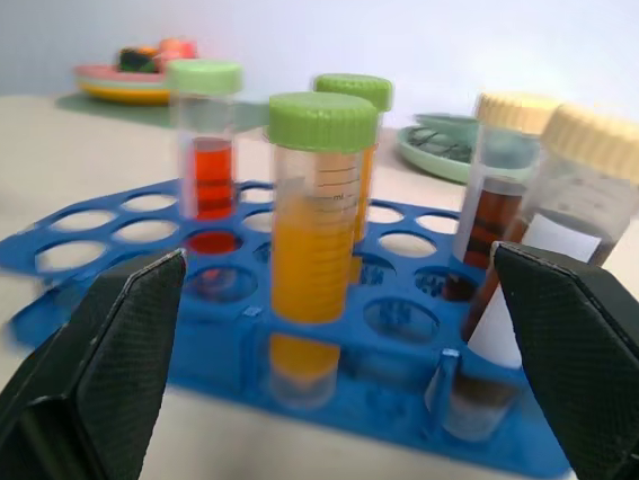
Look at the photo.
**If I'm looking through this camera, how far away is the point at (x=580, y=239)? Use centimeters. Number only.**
13

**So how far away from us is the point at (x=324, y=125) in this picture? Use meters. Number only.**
0.13

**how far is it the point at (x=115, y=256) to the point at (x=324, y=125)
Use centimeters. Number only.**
11

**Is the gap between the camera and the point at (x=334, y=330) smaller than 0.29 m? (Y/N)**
Y.

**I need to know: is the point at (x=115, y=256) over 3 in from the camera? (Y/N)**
Y.

